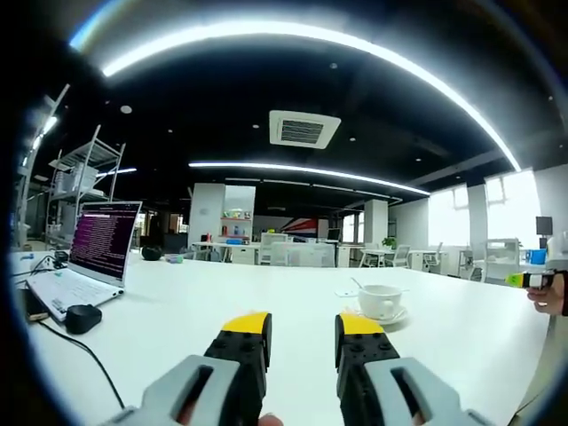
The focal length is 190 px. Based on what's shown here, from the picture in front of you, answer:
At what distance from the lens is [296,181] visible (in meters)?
5.271

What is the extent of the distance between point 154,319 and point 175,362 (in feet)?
0.483

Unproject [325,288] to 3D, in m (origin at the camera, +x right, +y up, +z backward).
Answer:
(0.097, -0.212, -0.654)

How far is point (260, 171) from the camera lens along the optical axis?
4602 mm

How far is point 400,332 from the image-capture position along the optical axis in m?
0.294

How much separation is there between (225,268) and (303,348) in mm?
766

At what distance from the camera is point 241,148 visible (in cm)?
324.6

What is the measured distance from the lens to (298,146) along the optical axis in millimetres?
3205

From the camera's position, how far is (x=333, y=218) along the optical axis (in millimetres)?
5956

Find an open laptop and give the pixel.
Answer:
(93,251)

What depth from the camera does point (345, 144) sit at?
9.843 ft

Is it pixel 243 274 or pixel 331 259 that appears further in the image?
pixel 331 259

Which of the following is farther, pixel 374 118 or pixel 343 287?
pixel 374 118

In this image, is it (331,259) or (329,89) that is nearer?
(331,259)

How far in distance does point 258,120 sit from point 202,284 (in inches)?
101.93

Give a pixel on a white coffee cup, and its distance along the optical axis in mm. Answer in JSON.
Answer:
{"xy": [379, 300], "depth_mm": 333}

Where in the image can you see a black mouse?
[82, 317]

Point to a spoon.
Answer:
(357,283)

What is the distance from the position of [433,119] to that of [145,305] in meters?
3.283

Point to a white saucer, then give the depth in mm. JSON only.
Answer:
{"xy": [390, 315], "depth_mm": 322}

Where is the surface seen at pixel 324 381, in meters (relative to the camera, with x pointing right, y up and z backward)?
(0.032, -0.189, -0.178)

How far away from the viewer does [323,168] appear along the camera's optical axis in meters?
4.116
